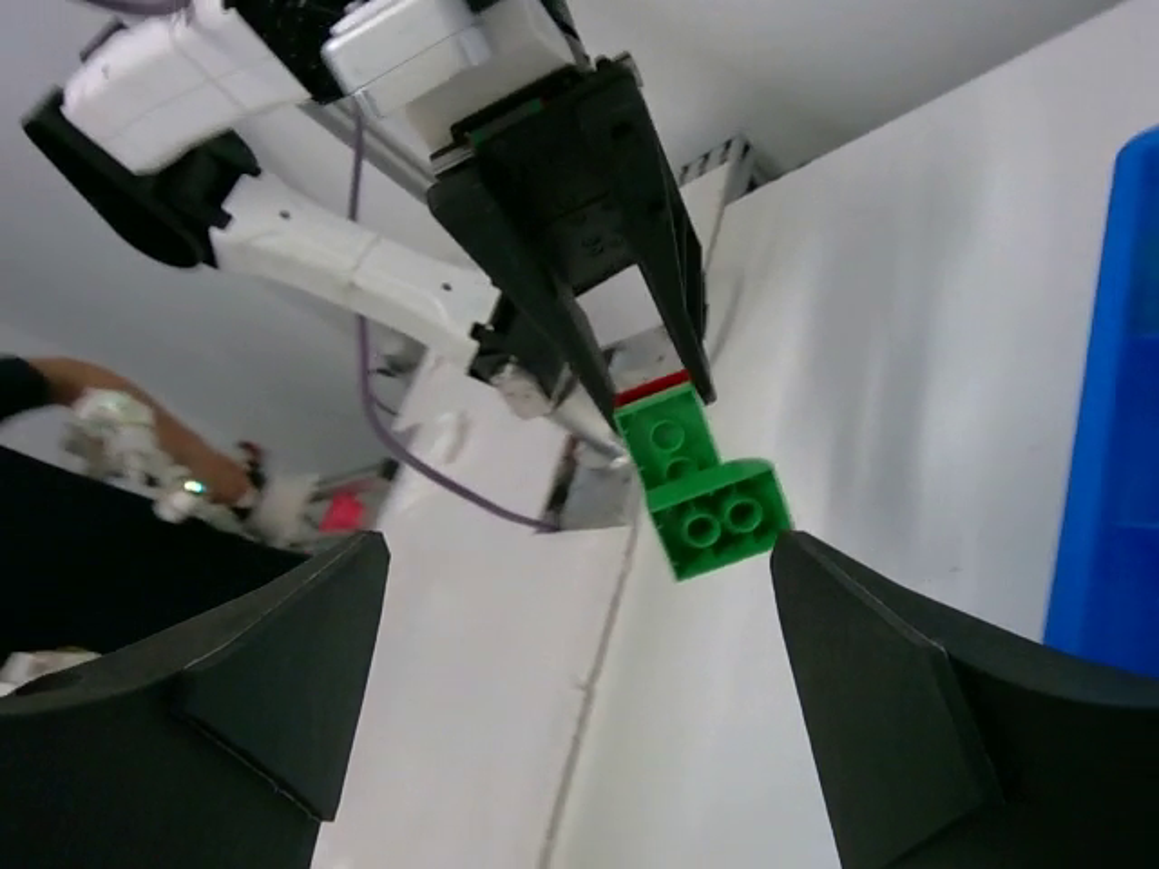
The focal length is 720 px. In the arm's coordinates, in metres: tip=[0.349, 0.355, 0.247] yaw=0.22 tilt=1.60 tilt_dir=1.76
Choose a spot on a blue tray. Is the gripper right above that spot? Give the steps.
Blue tray: pixel (1105, 598)
Spot straight below the gripper: (1039, 810)
Offset right in the picture ~ 0.064 m
Offset up in the picture ~ 0.041 m
Picture right, in the arm's axes = (cos(yaw), sin(yaw)) = (cos(0.22), sin(0.22)) = (0.976, 0.218)
Picture up, in the arm's axes = (-sin(yaw), cos(yaw)) = (-0.218, 0.976)
Move = offset right * picture right + offset up * picture up = 0.064 * (0.976, 0.218) + 0.041 * (-0.218, 0.976) = (0.054, 0.054) m
New position = tip + move = (0.349, 0.355) + (0.054, 0.054) = (0.403, 0.409) m
Length of the move = sqrt(0.054**2 + 0.054**2) = 0.076 m
Lined up (within 0.02 m)? 0.076 >= 0.02, so no
